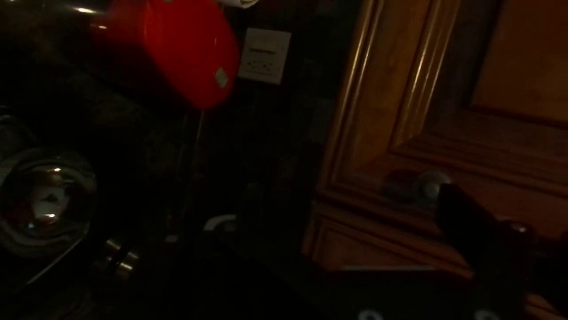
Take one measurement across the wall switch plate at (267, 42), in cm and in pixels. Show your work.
Physical span ≈ 11.2 cm
Edge pixels: (259, 80), (269, 30)
Span in the image = √((269 - 259)² + (80 - 30)²) = 51 px
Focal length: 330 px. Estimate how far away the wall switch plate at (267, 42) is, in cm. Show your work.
Distance = focal length · physical span / span in the image = 330 · 11.2 / 51 = 72.5 cm
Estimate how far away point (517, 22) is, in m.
0.23
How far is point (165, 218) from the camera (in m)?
0.89
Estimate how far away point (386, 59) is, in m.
0.27
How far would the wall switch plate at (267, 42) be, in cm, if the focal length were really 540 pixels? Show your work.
Distance = focal length · physical span / span in the image = 540 · 11.2 / 51 = 118.6 cm
